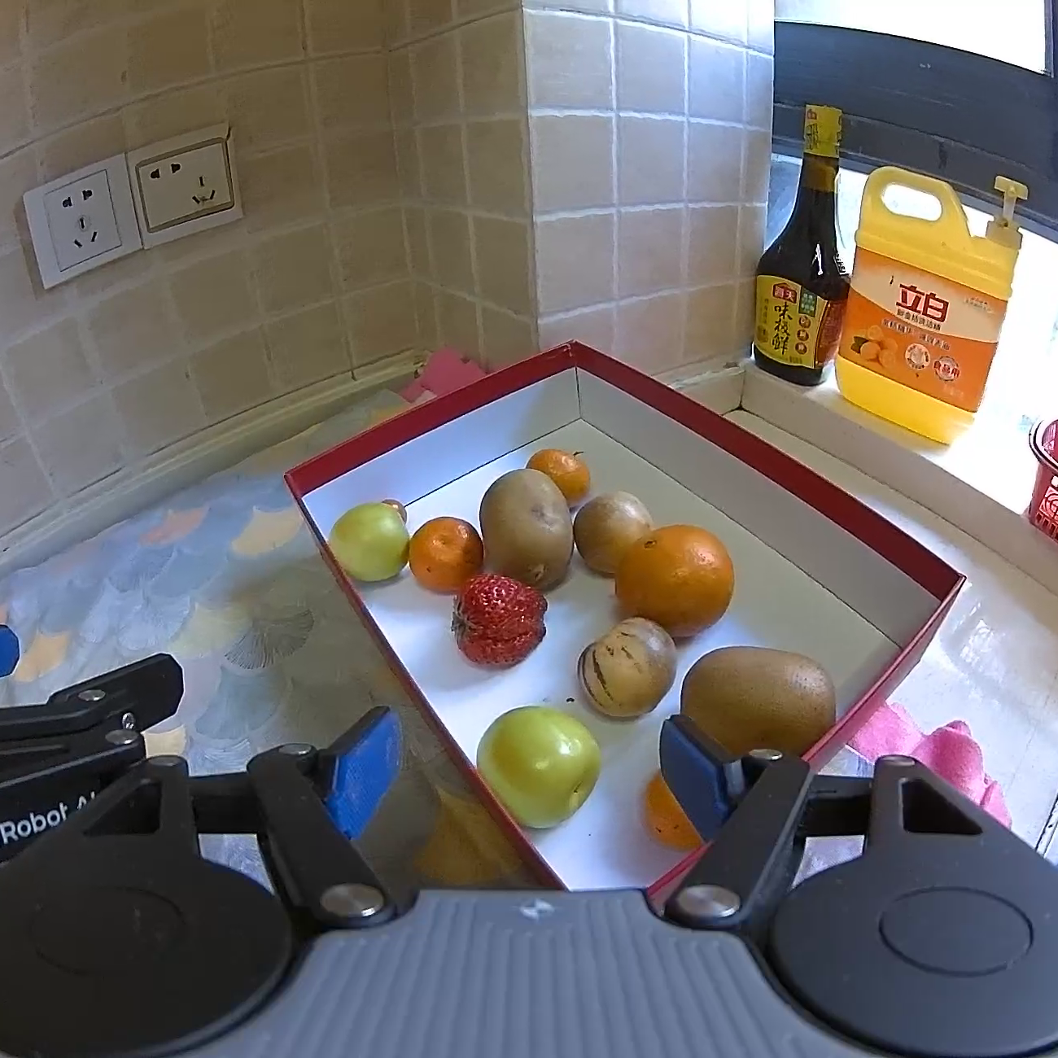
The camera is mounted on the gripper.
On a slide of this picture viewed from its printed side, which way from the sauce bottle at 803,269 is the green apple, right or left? left
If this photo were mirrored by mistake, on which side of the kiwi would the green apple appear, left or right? right
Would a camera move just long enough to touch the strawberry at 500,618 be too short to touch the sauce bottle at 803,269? yes
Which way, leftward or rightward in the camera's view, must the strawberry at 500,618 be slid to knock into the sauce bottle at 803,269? rightward
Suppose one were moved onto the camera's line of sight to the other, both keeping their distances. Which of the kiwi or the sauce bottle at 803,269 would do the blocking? the kiwi
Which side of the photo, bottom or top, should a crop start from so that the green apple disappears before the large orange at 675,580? bottom
